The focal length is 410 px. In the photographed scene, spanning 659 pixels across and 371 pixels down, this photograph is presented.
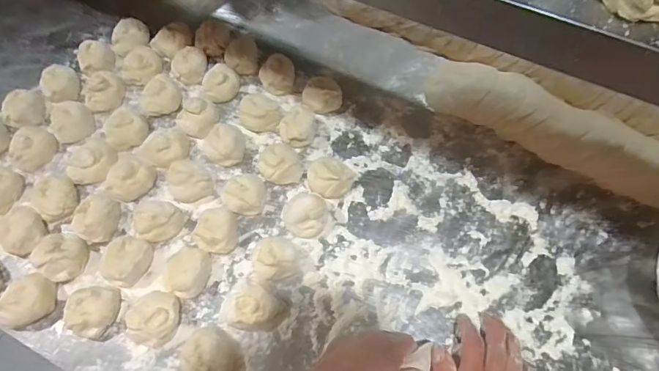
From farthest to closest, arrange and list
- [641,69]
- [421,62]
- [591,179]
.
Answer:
1. [421,62]
2. [591,179]
3. [641,69]

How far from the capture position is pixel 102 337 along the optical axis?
44.9 cm

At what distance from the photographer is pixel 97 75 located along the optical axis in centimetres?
55.2

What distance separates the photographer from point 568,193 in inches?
20.66

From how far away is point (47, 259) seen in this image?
0.45 metres

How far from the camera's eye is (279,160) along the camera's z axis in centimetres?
50.9

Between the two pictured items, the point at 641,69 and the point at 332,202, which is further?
the point at 332,202

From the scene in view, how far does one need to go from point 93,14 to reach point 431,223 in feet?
1.96

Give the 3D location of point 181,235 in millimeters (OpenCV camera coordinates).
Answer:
(-182, 62, 503)

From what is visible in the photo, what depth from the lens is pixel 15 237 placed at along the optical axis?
0.46 metres

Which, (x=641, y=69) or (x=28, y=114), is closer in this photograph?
(x=641, y=69)

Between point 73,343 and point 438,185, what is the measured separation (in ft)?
1.52

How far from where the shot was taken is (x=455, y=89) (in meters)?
0.56

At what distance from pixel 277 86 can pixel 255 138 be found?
0.08 metres

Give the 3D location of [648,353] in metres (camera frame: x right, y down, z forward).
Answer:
(0.356, 0.187, 0.458)

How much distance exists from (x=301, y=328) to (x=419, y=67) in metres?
0.39

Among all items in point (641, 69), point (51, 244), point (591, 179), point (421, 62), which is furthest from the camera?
point (421, 62)

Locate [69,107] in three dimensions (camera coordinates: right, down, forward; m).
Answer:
(-0.338, -0.101, 0.533)

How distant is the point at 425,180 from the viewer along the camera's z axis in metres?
0.54

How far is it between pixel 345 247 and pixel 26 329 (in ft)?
1.19

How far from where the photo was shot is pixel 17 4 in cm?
59.5

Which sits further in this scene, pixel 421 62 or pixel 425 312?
pixel 421 62

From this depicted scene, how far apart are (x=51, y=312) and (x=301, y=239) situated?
29.2cm
